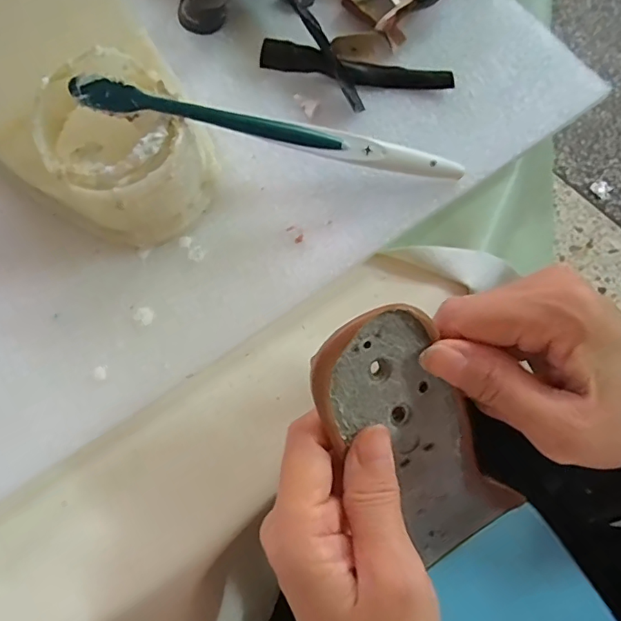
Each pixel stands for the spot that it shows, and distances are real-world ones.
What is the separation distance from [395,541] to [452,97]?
0.750 feet

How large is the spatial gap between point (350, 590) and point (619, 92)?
130.5cm

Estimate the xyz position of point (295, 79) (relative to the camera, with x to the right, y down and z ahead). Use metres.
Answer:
(-0.008, -0.132, 0.281)

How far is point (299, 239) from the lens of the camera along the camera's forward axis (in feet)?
0.83

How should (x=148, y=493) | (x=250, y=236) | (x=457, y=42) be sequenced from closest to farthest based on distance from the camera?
(x=148, y=493) → (x=250, y=236) → (x=457, y=42)

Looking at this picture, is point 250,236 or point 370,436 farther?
point 250,236

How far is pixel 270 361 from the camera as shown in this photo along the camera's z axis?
24.4 centimetres

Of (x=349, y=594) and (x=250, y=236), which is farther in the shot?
(x=250, y=236)

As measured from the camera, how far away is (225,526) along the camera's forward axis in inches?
8.91

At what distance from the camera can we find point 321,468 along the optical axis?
18.1 centimetres

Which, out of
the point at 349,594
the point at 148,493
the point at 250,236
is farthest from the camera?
the point at 250,236

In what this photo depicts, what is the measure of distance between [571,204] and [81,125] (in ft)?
3.37

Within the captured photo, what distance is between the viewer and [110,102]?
22.1 cm

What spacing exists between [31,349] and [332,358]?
0.16 meters

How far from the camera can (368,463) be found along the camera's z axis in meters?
0.18

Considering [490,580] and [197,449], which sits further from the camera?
[490,580]

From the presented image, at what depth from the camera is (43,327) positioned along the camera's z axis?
0.808ft

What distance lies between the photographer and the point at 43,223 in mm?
267

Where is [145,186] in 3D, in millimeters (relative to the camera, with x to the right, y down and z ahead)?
(-74, -56, 222)

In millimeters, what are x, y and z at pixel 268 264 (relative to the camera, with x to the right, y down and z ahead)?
(-21, -23, 250)

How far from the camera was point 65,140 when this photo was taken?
243mm

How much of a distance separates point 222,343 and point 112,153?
111 millimetres

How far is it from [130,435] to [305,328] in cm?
9.7
